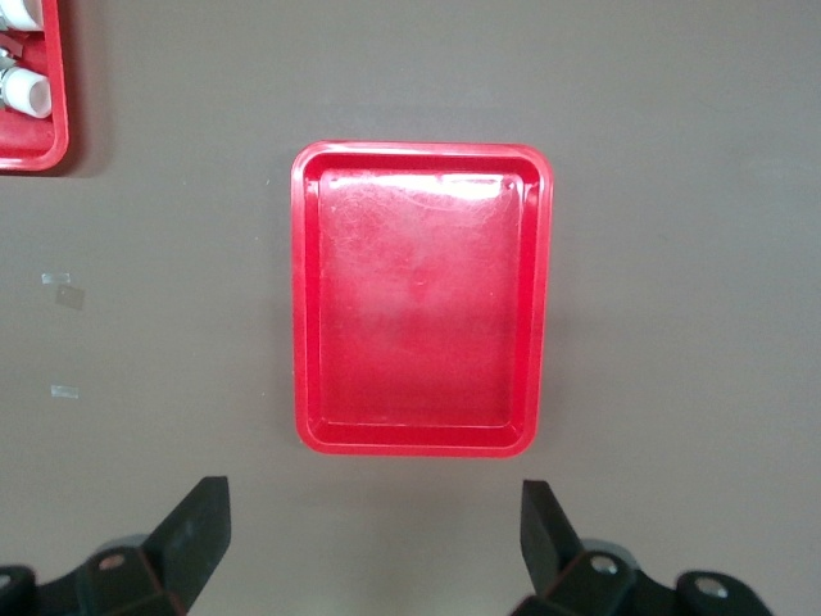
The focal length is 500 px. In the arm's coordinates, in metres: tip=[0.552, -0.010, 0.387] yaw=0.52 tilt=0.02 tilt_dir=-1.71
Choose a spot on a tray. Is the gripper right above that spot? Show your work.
Tray: at (420, 302)
Where the gripper would land: (405, 316)
Error right in the image ≈ 0.016 m
Error up in the image ≈ 0.016 m
Image right, in the arm's axes = (cos(yaw), sin(yaw)) = (cos(0.52), sin(0.52)) = (0.868, 0.497)
Image up, in the arm's axes = (-sin(yaw), cos(yaw)) = (-0.497, 0.868)
Move = error right × image right + error up × image up = 0.016 × (0.868, 0.497) + 0.016 × (-0.497, 0.868) = (0.006, 0.022) m
New position = tip + move = (0.552, -0.010) + (0.006, 0.022) = (0.558, 0.012) m
Length of the move = √(0.006² + 0.022²) = 0.023 m
Lined up (within 0.02 m)? 0.023 ≥ 0.02, so no
